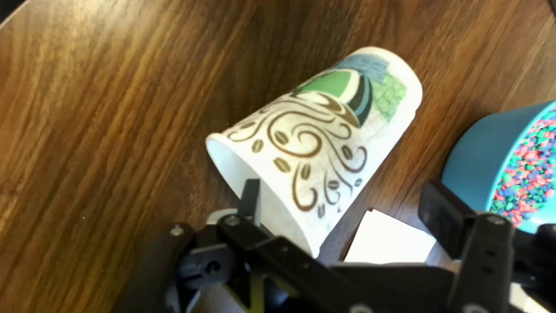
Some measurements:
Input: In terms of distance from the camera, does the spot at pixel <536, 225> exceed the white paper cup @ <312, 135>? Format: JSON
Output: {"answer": true}
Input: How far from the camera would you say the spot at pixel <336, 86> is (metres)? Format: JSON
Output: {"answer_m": 0.175}
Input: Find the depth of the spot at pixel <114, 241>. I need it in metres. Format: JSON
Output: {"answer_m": 0.193}
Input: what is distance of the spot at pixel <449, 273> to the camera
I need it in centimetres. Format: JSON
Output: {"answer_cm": 9.0}
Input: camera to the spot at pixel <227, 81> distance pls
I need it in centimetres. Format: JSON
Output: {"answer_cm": 19.5}
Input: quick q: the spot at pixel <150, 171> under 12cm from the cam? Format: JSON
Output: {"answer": false}
